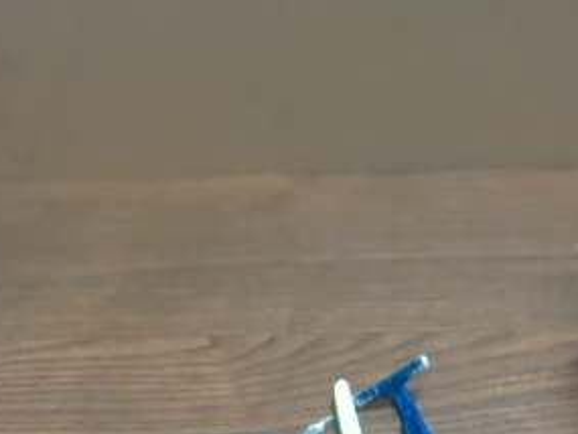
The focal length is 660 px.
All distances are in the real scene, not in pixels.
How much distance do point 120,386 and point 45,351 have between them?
64 millimetres

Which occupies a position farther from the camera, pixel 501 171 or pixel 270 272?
pixel 501 171

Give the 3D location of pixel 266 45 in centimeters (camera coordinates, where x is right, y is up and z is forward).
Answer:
(-1.7, 14.3, 56.8)

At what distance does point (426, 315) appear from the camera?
0.410m

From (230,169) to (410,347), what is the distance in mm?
300

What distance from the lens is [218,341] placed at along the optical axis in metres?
0.402

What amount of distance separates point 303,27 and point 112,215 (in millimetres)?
223

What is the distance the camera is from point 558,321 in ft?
1.288

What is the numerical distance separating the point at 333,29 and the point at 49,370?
344 millimetres

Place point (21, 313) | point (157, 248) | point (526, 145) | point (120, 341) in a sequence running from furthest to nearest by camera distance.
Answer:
point (526, 145), point (157, 248), point (21, 313), point (120, 341)

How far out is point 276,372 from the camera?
1.220 ft

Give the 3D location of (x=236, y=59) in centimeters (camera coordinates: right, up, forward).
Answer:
(-4.3, 13.3, 57.6)

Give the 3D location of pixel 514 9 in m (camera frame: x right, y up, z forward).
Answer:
(0.187, 0.172, 0.537)

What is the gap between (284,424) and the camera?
1.099ft

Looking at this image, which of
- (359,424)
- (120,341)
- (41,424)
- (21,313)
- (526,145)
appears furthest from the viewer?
(526,145)

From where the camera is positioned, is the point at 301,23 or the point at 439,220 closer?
the point at 439,220

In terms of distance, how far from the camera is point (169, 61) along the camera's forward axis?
0.581 metres

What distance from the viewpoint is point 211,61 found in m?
0.579

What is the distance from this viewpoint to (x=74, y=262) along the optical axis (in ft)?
1.650

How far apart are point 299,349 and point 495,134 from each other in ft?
1.024

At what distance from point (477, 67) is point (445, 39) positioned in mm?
38

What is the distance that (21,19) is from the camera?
22.62 inches

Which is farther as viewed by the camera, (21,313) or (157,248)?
(157,248)
